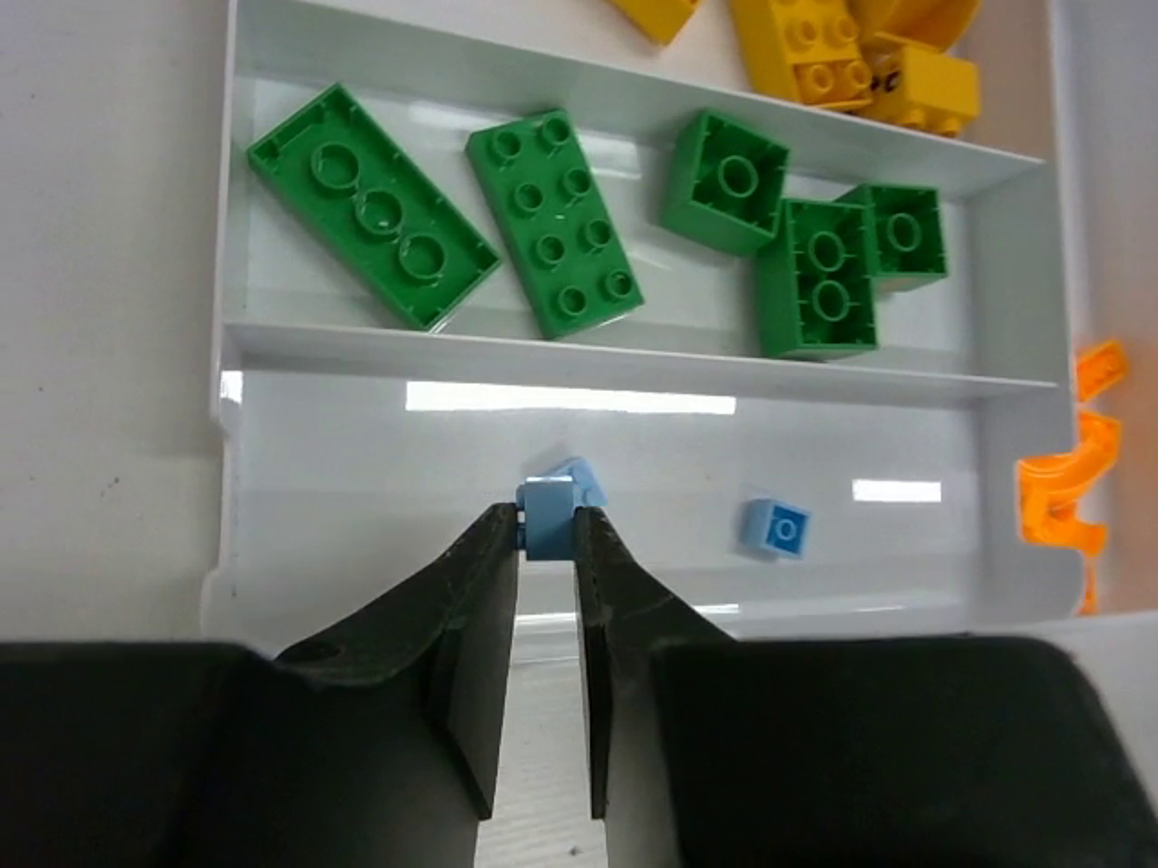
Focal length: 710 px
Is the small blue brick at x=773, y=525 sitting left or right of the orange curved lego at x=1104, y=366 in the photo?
left

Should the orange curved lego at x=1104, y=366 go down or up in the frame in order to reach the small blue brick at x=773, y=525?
down

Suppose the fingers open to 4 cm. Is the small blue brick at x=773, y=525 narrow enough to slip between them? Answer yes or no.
yes

